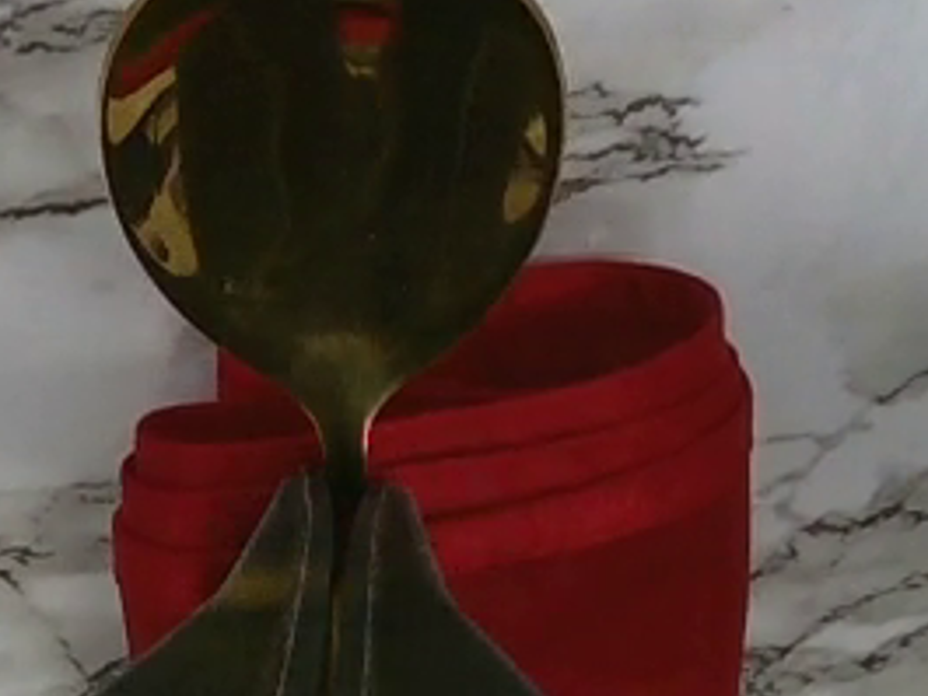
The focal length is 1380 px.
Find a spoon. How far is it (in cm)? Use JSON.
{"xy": [327, 89], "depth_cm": 12.4}
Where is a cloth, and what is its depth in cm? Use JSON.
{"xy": [569, 452], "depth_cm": 16.2}
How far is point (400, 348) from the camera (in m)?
0.135
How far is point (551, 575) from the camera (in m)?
0.167
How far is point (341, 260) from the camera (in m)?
0.130
